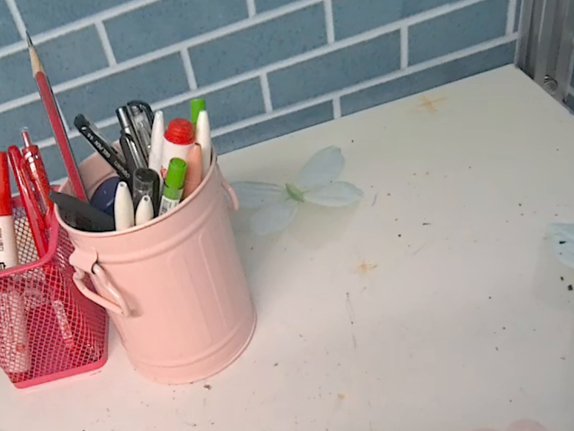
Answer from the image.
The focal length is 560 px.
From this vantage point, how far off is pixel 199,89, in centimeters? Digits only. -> 54.7
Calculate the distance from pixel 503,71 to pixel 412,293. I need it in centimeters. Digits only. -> 26.5
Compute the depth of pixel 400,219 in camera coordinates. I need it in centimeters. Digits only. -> 44.2
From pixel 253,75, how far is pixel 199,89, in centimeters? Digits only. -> 5.0
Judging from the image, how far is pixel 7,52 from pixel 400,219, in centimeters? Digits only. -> 35.6
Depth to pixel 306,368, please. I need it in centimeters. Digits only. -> 34.8
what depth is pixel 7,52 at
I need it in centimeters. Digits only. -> 48.7
